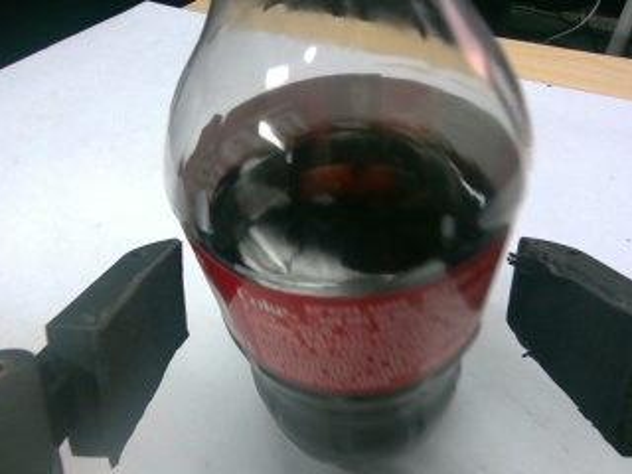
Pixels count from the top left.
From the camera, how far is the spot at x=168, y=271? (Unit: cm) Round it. 8cm from the camera.
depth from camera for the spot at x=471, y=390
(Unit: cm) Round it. Roughly 15cm.
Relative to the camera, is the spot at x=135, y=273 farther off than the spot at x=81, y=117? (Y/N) N
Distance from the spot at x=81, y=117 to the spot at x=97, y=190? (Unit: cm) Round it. It comes to 10cm.
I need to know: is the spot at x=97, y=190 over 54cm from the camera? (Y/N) N
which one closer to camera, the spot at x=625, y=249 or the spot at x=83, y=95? It's the spot at x=625, y=249.
